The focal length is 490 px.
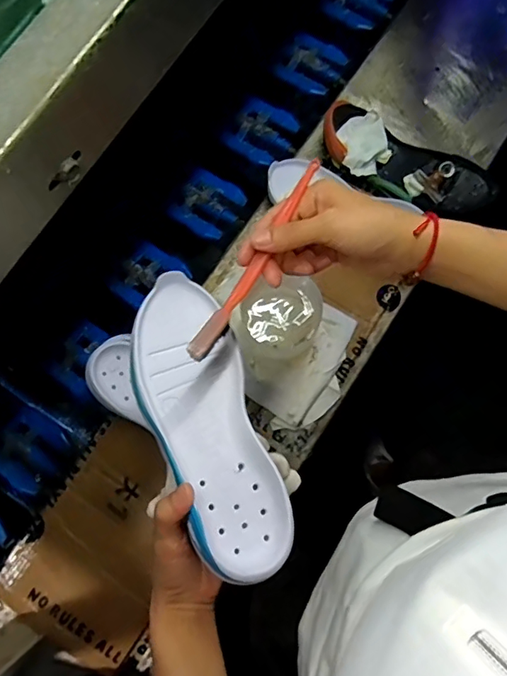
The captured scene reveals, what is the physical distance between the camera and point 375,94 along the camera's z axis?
0.717 metres

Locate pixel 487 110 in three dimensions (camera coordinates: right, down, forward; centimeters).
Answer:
(33.8, -32.8, 70.2)

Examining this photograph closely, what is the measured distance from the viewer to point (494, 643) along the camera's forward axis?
0.217m

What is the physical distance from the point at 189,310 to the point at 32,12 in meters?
0.223

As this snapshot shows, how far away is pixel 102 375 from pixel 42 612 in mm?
293

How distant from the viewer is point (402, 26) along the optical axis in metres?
0.730

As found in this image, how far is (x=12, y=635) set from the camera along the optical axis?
1.764 feet

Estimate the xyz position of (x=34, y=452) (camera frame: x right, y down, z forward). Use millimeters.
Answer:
(-296, 154, 655)

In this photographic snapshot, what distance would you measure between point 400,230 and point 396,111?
47.3 cm

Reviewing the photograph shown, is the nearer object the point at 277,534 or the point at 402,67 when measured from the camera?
the point at 277,534

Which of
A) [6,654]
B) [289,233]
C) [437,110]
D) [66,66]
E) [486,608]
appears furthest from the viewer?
[437,110]

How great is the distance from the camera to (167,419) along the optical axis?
38.5 cm

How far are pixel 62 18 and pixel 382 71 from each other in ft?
1.873

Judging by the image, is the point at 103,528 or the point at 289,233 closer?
the point at 289,233

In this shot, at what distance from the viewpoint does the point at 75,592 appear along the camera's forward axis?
1.902 feet

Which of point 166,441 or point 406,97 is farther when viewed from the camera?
point 406,97

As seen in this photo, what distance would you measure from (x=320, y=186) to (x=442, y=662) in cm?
29.2

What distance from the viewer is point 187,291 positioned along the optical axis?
40.8 centimetres

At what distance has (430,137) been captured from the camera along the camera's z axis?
2.316 ft

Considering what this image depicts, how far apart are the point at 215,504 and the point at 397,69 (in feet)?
2.198

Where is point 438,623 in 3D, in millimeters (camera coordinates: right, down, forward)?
(88, 136, 232)

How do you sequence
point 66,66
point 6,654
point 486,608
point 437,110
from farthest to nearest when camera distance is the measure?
point 437,110
point 6,654
point 66,66
point 486,608

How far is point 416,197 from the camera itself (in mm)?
649
